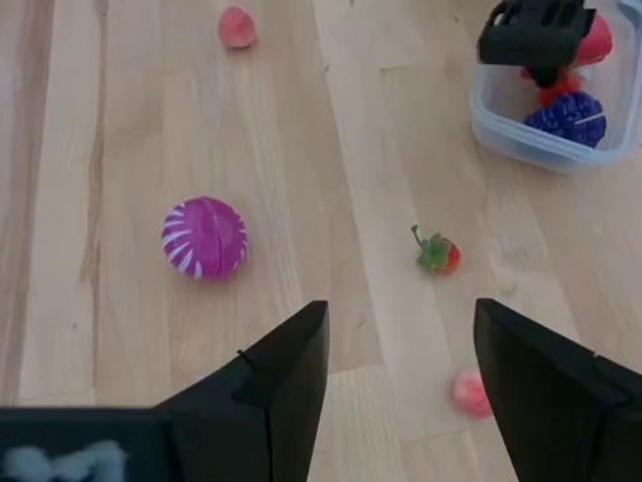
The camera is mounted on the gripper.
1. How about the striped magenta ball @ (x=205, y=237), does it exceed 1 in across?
yes
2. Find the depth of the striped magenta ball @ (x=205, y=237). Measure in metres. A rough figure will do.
0.28 m
